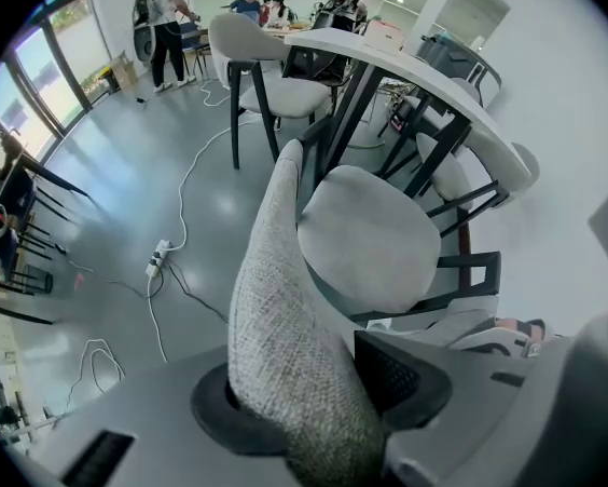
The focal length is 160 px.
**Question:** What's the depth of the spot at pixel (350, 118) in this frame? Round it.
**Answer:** 41 centimeters

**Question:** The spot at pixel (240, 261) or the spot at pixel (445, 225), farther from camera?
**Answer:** the spot at pixel (445, 225)

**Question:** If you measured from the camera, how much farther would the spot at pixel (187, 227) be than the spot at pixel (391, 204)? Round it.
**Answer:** 37 centimeters

